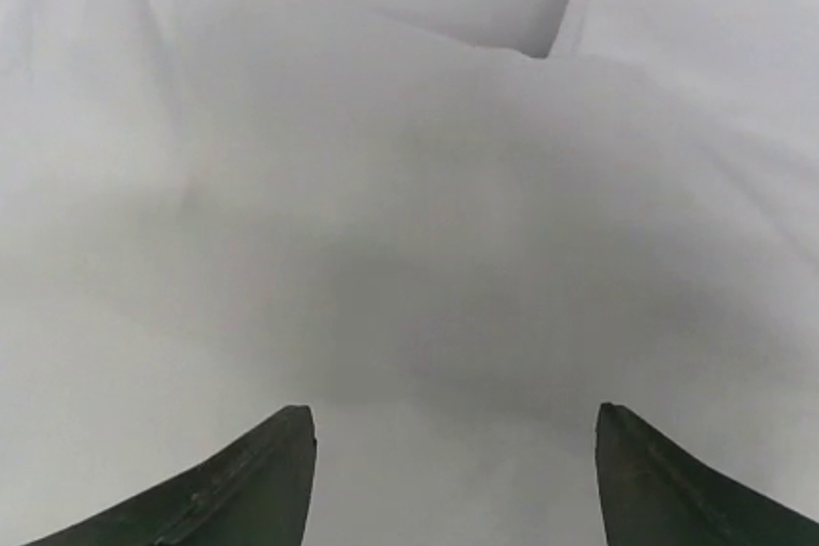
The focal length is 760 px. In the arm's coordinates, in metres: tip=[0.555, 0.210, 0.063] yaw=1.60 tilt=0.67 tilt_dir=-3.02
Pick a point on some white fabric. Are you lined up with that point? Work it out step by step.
White fabric: pixel (165, 199)
Where the gripper would land if lowered vertically: (466, 372)
Offset right in the image: about -0.072 m
Offset up in the image: about 0.041 m
Image right, in the arm's axes = (cos(yaw), sin(yaw)) = (cos(1.60), sin(1.60)) = (-0.029, 1.000)
Image up, in the arm's axes = (-sin(yaw), cos(yaw)) = (-1.000, -0.029)
Move = offset right * image right + offset up * image up = -0.072 * (-0.029, 1.000) + 0.041 * (-1.000, -0.029) = (-0.039, -0.073) m
Target = tip + move = (0.555, 0.210) + (-0.039, -0.073) = (0.516, 0.137) m
Length of the move = sqrt((-0.039)^2 + (-0.073)^2) = 0.083 m
Lined up (within 0.02 m)? 0.083 >= 0.02, so no
